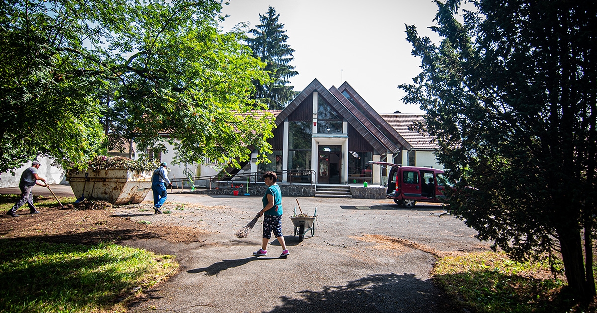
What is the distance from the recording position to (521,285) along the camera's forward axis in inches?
191

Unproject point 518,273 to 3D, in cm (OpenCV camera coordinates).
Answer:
(375, 201, 546)

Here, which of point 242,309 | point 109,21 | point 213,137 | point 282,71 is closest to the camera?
point 242,309

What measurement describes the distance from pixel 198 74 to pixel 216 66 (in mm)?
522

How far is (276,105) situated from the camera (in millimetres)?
35094

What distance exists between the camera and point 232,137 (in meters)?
7.48

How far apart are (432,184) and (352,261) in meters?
11.3

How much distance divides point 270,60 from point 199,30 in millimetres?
30343

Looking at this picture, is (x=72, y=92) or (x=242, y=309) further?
(x=72, y=92)

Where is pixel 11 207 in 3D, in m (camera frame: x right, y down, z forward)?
(-9.61, 1.73, 10.70)

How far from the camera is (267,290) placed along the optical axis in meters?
4.53

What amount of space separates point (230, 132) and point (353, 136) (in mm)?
16078

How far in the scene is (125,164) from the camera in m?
11.8

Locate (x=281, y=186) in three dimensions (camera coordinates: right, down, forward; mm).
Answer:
(-1048, 1892, 20078)

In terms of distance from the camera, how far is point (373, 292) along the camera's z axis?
179 inches

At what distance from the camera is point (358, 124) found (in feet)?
71.1

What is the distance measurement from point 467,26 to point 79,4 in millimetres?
6599

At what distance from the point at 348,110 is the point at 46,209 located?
56.4ft

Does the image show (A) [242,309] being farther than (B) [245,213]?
No

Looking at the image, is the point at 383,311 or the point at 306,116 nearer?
the point at 383,311

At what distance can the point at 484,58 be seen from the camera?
4703 millimetres

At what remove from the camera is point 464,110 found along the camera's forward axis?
481 centimetres

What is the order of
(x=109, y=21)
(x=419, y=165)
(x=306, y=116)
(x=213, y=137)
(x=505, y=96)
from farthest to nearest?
(x=419, y=165) → (x=306, y=116) → (x=213, y=137) → (x=109, y=21) → (x=505, y=96)
